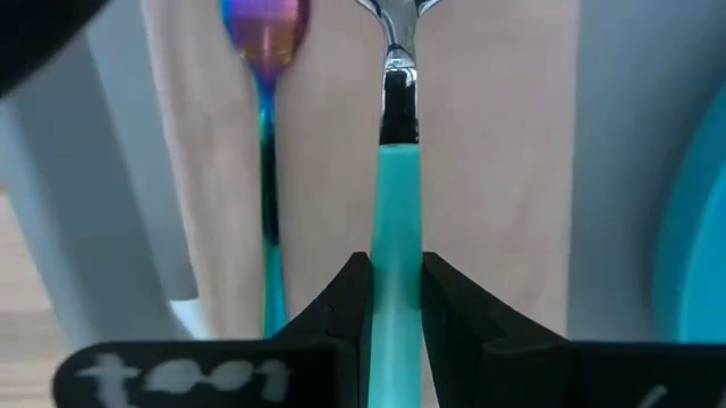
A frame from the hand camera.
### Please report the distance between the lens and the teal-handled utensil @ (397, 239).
Around 9.3 cm.

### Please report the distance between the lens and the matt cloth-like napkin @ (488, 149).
Around 13.2 cm.

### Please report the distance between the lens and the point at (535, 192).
Around 13.8 cm.

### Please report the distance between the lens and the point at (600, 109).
Around 12.6 cm.

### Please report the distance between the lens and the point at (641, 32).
Around 11.8 cm.

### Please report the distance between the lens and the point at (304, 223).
Around 13.7 cm.

